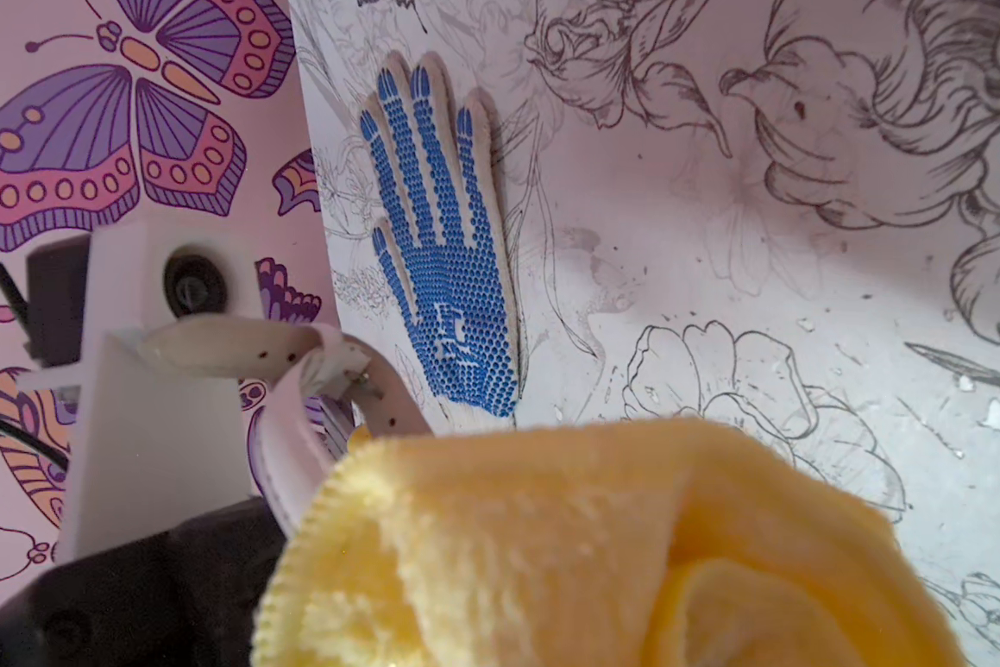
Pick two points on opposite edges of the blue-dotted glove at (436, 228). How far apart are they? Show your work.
Real size ≈ 16.4 cm
Endpoints: (414, 70), (462, 402)
Apparent size = sqrt((462 - 414)^2 + (402 - 70)^2) = 335 px
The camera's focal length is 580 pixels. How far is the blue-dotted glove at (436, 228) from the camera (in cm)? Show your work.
Distance from the camera = focal length * real size / apparent size = 580 * 16.4 / 335 = 28.4 cm
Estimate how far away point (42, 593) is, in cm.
10.2
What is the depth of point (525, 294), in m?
0.27
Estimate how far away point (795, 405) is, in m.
0.18
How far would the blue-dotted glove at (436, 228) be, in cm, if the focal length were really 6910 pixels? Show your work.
Distance from the camera = focal length * real size / apparent size = 6910 * 16.4 / 335 = 338.3 cm
